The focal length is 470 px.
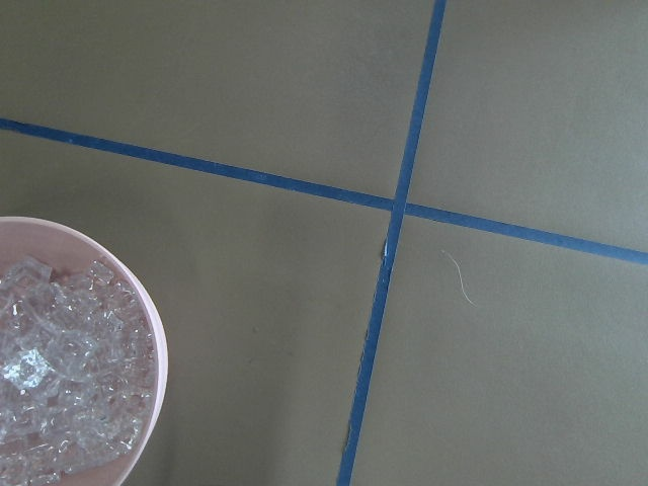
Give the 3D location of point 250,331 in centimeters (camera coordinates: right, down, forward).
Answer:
(-6.1, 7.4, 38.3)

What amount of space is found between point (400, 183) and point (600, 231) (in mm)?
173

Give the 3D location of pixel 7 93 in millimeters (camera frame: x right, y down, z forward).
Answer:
(-279, -130, 409)

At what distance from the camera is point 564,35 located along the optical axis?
41.5cm

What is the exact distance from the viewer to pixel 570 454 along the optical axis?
372 mm

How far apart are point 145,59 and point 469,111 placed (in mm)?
288

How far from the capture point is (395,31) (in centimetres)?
41.5

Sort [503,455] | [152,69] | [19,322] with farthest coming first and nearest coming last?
1. [152,69]
2. [503,455]
3. [19,322]

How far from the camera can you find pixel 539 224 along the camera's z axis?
0.39 m

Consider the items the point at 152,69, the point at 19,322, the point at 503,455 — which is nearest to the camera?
the point at 19,322

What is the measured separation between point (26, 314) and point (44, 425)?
80 millimetres

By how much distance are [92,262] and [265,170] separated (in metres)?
0.15

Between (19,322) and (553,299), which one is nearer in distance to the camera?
(19,322)

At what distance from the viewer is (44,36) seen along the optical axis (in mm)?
415

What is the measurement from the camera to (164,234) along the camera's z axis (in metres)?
0.39

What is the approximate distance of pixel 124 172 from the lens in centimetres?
40.0

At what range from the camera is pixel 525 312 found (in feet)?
1.26

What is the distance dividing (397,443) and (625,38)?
0.40 metres

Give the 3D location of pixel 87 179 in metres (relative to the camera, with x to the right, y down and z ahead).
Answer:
(-0.203, -0.053, 0.399)

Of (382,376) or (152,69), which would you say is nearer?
(382,376)

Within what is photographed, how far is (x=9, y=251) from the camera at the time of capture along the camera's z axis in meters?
0.34

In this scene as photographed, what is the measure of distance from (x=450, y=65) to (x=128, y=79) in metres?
0.28
